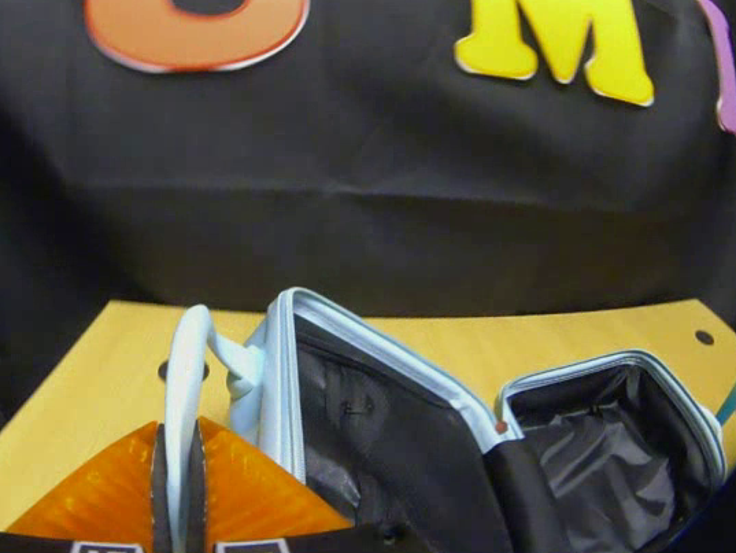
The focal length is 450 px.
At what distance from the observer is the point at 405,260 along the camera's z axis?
0.541 m

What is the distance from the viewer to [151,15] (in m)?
0.342

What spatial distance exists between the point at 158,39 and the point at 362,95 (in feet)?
0.765

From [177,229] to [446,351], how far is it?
0.363m

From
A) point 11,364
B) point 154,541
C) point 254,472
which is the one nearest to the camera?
point 154,541

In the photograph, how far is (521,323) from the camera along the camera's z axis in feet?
2.010

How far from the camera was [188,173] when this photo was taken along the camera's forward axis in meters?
0.431

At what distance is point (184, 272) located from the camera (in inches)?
19.07

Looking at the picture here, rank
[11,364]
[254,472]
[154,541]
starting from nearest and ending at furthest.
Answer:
[154,541] → [254,472] → [11,364]

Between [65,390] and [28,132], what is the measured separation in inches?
13.21

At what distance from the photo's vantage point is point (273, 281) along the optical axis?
0.517 m

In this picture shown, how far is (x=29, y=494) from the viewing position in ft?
0.668

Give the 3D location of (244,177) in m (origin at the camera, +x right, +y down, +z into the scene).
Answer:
(-0.131, -0.123, 0.448)

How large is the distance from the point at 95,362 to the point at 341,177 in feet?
1.139

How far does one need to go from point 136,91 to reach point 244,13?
15.6 centimetres

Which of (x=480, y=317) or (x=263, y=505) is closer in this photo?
(x=263, y=505)

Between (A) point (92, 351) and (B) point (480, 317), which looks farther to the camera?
(B) point (480, 317)

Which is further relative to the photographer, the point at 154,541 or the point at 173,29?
the point at 173,29

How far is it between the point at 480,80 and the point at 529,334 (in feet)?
1.217

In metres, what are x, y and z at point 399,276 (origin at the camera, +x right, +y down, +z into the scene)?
(0.041, 0.001, 0.550)

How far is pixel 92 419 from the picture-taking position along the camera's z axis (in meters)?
0.296

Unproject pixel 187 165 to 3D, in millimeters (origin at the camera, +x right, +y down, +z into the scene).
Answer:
(-191, -138, 426)

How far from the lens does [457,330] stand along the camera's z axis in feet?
1.884
